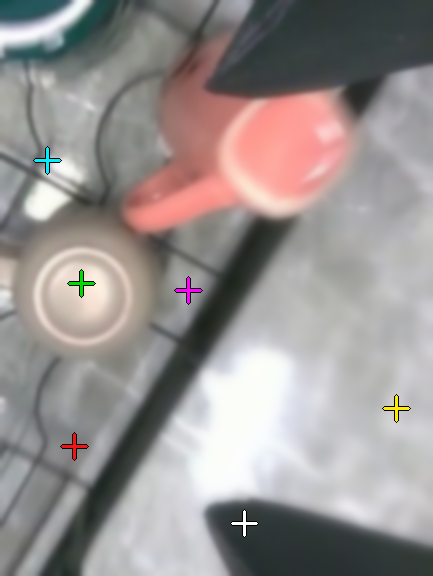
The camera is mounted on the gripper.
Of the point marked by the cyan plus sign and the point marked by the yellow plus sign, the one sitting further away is the point marked by the yellow plus sign.
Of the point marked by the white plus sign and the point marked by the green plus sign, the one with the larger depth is the point marked by the green plus sign.
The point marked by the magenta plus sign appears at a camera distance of 36.3 centimetres.
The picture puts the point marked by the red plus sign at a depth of 37.4 centimetres.
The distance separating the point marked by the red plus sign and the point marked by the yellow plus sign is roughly 17.5 centimetres.
